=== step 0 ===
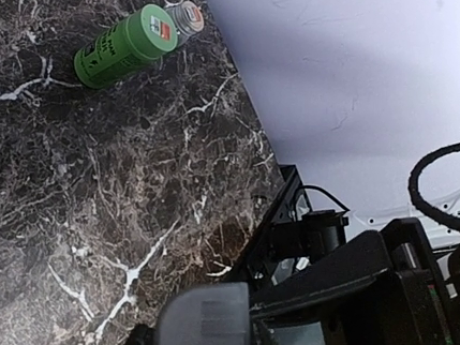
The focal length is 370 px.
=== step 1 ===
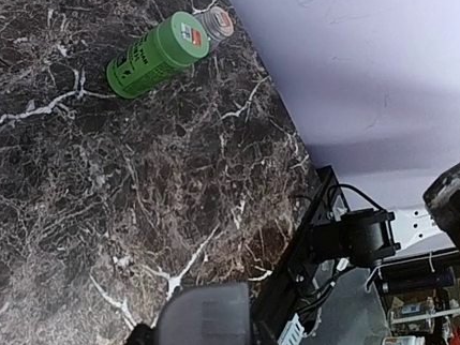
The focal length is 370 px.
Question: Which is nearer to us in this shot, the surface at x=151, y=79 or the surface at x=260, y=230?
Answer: The surface at x=151, y=79

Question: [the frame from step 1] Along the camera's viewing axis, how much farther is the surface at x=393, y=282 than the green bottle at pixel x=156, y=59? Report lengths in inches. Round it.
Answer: 19 inches

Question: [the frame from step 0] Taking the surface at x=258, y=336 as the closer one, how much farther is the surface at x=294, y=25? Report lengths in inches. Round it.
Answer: 22 inches

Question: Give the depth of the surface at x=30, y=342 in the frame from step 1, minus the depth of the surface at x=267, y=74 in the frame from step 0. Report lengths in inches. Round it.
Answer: -19 inches

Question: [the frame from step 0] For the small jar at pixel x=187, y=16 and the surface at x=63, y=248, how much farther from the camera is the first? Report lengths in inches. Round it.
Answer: 3 inches

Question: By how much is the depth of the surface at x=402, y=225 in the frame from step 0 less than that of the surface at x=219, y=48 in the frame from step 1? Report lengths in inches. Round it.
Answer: 16 inches

